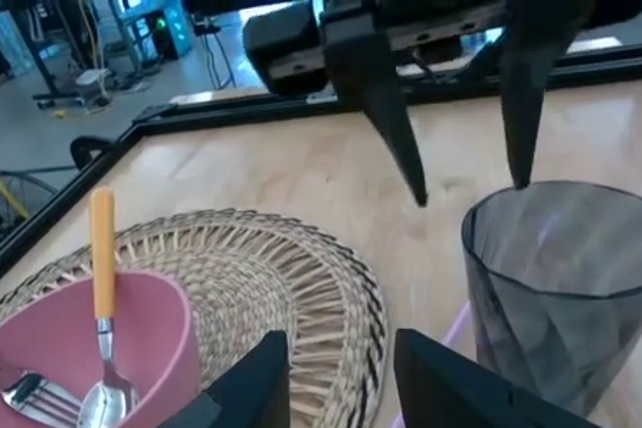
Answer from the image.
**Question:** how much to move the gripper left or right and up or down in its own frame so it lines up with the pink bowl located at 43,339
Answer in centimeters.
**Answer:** left 18.2, down 10.0

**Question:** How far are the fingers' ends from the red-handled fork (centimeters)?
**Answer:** 26.7

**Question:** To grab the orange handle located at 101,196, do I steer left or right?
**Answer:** left

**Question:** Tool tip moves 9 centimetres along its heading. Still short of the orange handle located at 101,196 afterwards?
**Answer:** yes

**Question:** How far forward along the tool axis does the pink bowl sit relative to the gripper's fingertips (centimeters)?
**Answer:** 18.1

